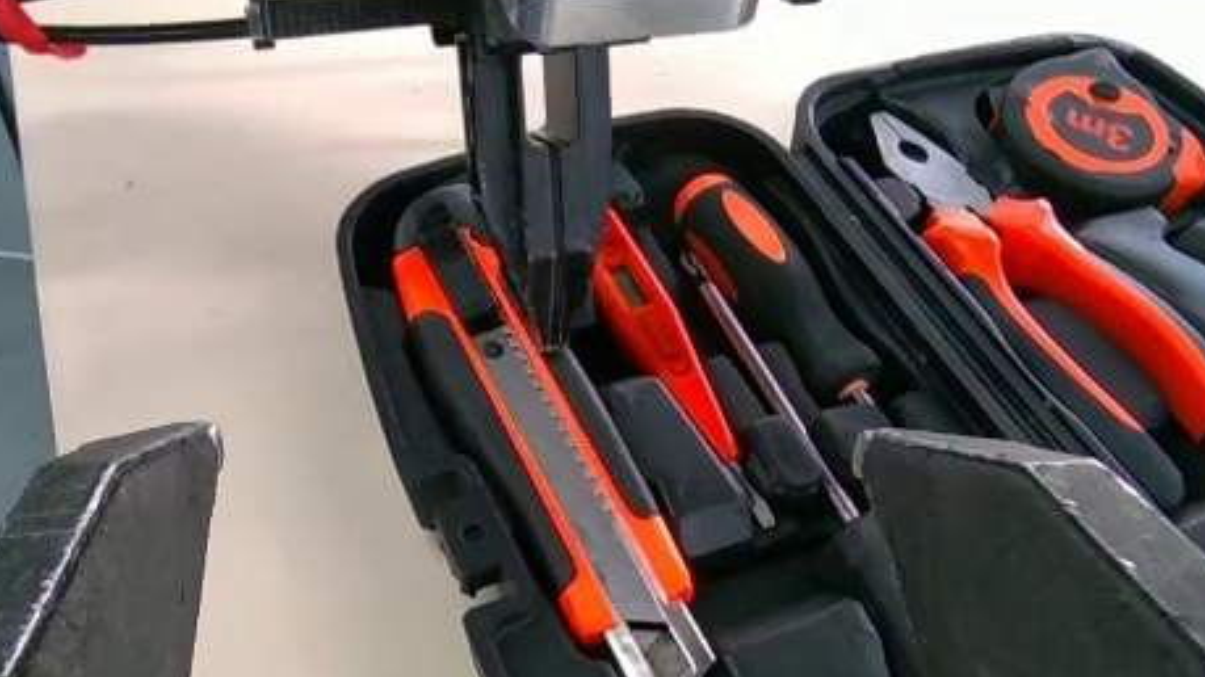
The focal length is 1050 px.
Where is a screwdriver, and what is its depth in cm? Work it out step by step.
Location: (744, 250)
Edges: (734, 305), (801, 255)
Apparent size = sqrt((801 - 734)^2 + (305 - 255)^2) = 84 px
Actual size ≈ 2.3 cm
Distance from the camera = focal length * actual size / apparent size = 1050 * 2.3 / 84 = 28.8 cm
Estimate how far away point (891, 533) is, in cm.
10.0
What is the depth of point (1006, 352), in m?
0.26
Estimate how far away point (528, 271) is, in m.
0.26
